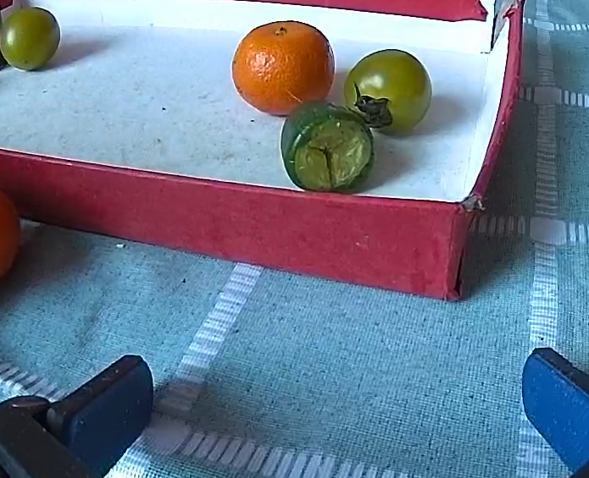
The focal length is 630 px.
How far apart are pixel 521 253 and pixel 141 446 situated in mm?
127

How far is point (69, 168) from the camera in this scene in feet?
0.62

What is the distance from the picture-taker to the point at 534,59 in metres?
0.31

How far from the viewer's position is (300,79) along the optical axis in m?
0.24

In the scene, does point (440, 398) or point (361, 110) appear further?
point (361, 110)

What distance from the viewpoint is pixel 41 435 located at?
8.1cm

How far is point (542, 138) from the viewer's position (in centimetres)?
24.3

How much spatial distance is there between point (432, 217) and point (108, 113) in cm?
17.1

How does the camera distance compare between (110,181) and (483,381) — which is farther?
(110,181)

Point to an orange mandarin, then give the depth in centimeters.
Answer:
(284, 68), 24.3 centimeters

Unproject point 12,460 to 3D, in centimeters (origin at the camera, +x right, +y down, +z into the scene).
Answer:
(-3.8, 2.9, 7.4)

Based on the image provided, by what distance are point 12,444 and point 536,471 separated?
11.0 centimetres

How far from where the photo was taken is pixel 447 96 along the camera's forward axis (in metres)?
0.27

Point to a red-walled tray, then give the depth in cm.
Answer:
(261, 233), 18.2 cm

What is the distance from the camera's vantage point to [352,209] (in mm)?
165

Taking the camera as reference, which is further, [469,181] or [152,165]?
[152,165]

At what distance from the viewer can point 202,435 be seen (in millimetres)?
147

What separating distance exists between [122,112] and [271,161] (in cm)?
8.2

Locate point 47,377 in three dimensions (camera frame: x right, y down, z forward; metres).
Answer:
(-0.068, 0.038, 0.163)
